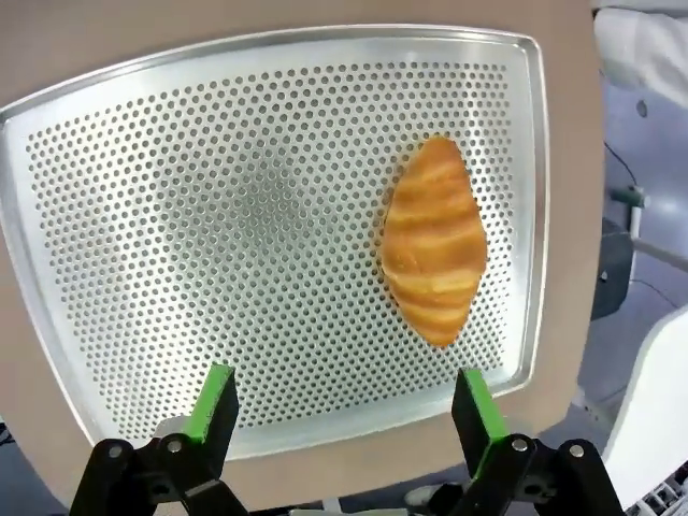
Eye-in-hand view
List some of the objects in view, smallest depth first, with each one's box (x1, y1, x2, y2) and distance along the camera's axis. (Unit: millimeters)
golden brown croissant: [382, 137, 487, 347]; 229 mm
perforated metal tray: [0, 26, 548, 457]; 234 mm

